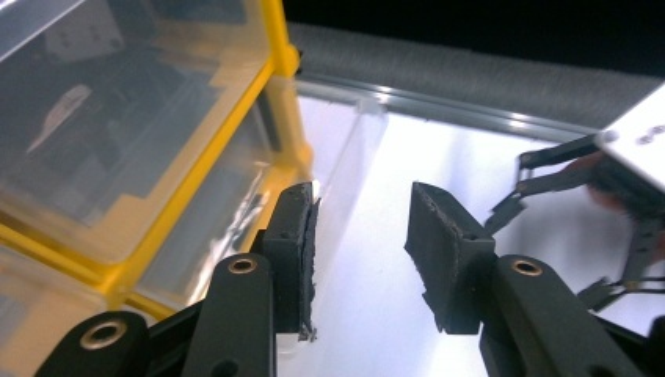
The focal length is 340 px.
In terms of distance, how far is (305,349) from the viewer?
292mm

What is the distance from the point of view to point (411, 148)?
1.327 ft

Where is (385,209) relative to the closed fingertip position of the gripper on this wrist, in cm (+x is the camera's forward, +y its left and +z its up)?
(24.9, -4.6, -1.5)

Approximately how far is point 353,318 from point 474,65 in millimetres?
401

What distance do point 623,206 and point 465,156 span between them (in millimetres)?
178

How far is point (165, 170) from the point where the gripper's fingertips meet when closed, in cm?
8.0

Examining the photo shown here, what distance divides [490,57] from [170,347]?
1.841 ft

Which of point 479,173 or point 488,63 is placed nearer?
point 479,173

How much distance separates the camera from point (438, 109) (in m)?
0.442

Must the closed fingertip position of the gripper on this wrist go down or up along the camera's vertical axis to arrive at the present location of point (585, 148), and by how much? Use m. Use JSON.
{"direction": "up", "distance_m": 0.036}

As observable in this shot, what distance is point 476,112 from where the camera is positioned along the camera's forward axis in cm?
43.8

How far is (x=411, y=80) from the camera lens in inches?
19.12

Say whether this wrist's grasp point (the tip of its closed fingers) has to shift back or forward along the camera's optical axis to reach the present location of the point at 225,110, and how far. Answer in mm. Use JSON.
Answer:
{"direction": "forward", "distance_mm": 40}

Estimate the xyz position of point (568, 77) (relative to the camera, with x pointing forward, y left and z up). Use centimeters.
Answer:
(47.2, -33.0, 15.5)

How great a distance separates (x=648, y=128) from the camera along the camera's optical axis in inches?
7.85

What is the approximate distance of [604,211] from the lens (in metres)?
0.351

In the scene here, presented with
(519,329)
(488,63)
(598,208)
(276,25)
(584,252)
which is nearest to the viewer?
(519,329)

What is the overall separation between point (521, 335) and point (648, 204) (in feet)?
0.772

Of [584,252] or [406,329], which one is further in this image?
[584,252]

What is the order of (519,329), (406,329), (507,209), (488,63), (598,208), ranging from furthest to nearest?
(488,63), (598,208), (406,329), (507,209), (519,329)

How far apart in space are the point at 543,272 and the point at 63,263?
127 mm

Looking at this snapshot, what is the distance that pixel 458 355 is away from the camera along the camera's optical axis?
0.935 ft

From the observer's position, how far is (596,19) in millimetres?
541

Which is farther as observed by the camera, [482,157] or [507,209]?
[482,157]

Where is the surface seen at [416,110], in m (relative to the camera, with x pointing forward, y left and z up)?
(0.442, -0.109, 0.102)

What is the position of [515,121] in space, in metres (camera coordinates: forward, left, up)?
(0.426, -0.229, 0.084)

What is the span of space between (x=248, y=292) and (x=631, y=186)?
0.266m
